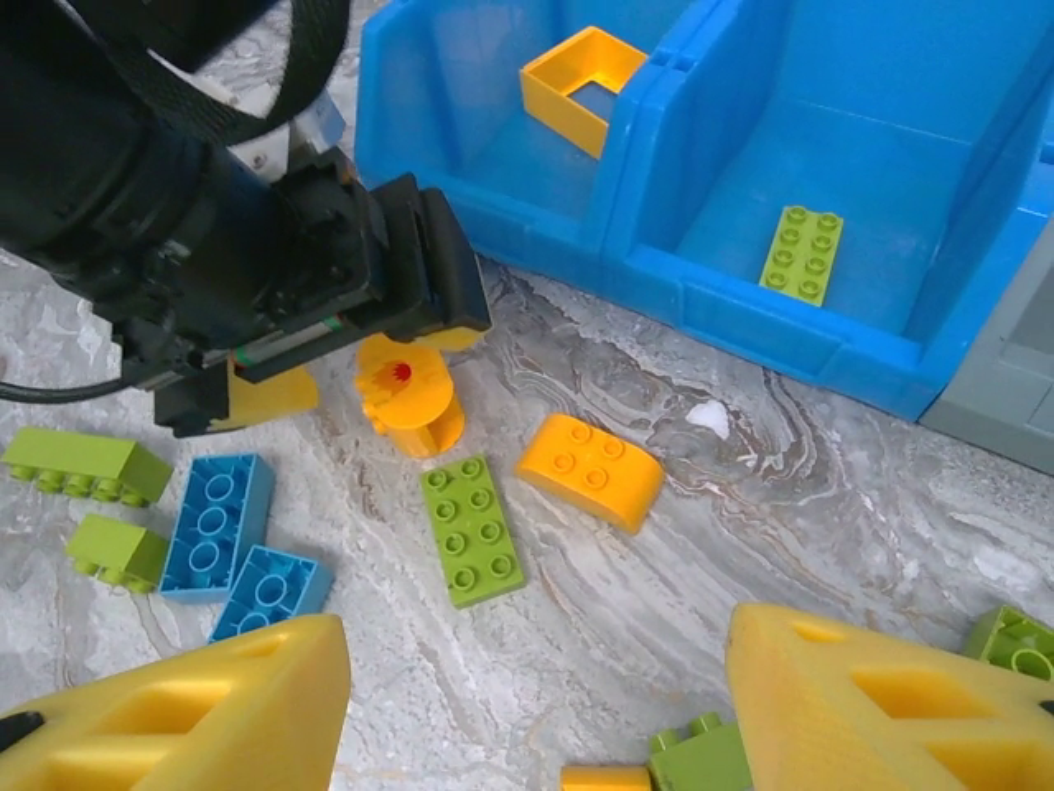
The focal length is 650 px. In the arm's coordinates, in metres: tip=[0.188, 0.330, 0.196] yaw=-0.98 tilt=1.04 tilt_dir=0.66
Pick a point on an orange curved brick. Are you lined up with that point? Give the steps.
Orange curved brick: at (592, 472)
Going straight down, the gripper lands at: (589, 753)
Offset right in the image ≈ 0.008 m
Offset up in the image ≈ 0.105 m
Image right, in the arm's axes = (cos(yaw), sin(yaw)) = (cos(-0.98), sin(-0.98)) = (0.557, -0.830)
Image up, in the arm's axes = (-sin(yaw), cos(yaw)) = (0.830, 0.557)
Move = offset right × image right + offset up × image up = 0.008 × (0.557, -0.830) + 0.105 × (0.830, 0.557) = (0.092, 0.052) m
Goal = tip + move = (0.188, 0.330) + (0.092, 0.052) = (0.280, 0.382) m
Length of the move = √(0.092² + 0.052²) = 0.106 m
Lined up (within 0.02 m)? 0.106 ≥ 0.02, so no
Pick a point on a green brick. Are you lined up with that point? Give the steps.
Green brick: at (473, 528)
Going straight down, the gripper lands at: (589, 753)
Offset right in the image ≈ -0.045 m
Offset up in the image ≈ 0.088 m
Image right, in the arm's axes = (cos(yaw), sin(yaw)) = (cos(-0.98), sin(-0.98)) = (0.557, -0.830)
Image up, in the arm's axes = (-sin(yaw), cos(yaw)) = (0.830, 0.557)
Move = offset right × image right + offset up × image up = -0.045 × (0.557, -0.830) + 0.088 × (0.830, 0.557) = (0.048, 0.086) m
Goal = tip + move = (0.188, 0.330) + (0.048, 0.086) = (0.236, 0.416) m
Length of the move = √(0.048² + 0.086²) = 0.098 m
Lined up (within 0.02 m)? 0.098 ≥ 0.02, so no
